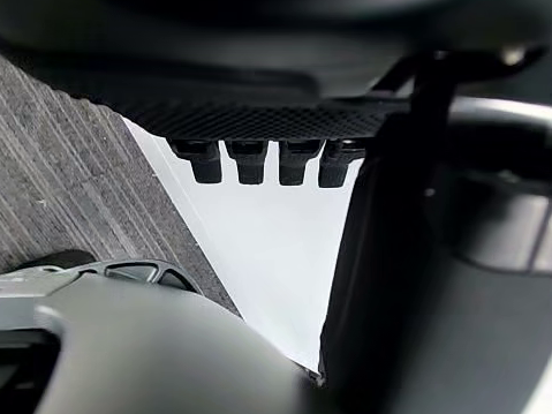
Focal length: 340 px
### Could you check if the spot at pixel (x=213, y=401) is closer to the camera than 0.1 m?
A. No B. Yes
B. Yes

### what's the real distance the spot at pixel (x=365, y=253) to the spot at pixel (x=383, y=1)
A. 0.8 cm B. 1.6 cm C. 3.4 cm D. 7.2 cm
C. 3.4 cm

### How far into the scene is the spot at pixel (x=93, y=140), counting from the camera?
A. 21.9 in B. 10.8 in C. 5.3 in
A. 21.9 in

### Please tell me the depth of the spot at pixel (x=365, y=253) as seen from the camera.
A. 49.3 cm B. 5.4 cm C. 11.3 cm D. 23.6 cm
B. 5.4 cm

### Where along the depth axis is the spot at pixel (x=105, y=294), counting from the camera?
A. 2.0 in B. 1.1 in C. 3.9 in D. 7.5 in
C. 3.9 in

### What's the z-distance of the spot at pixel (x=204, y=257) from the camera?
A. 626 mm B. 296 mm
A. 626 mm

